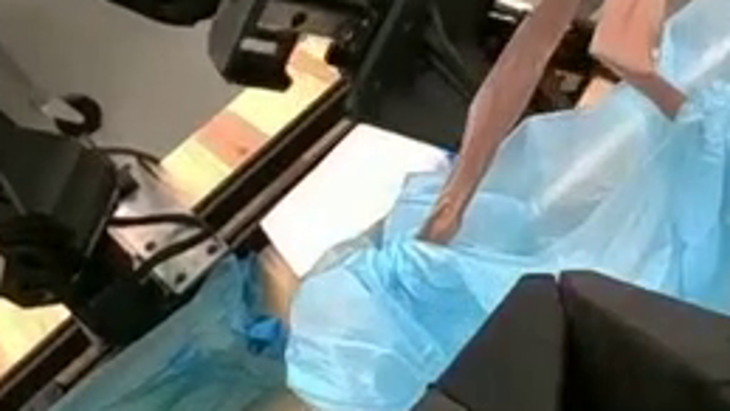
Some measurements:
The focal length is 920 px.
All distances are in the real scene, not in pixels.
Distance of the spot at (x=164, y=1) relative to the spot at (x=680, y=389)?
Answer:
38.8 cm.
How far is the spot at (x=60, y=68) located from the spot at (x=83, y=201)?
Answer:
238.2 cm.
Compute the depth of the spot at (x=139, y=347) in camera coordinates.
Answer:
57.8 cm.
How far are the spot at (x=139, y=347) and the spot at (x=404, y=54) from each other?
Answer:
32.3 cm.
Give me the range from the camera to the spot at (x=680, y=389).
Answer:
6.9 cm.
